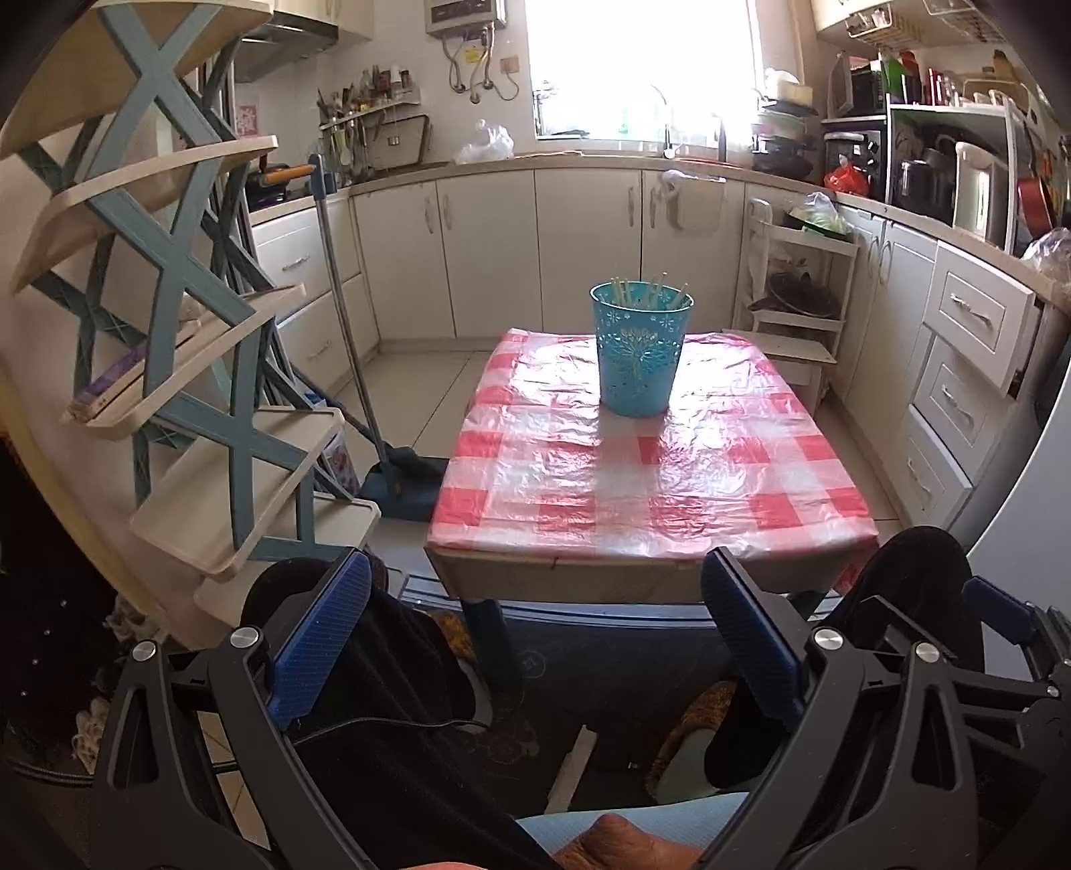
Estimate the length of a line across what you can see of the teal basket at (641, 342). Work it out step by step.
True span ≈ 10.9 cm
Opposite edges: (597, 348), (680, 354)
Apparent span = sqrt((680 - 597)^2 + (354 - 348)^2) = 83 px
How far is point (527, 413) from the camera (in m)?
0.570
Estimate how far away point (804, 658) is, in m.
0.061
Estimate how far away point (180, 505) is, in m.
0.341
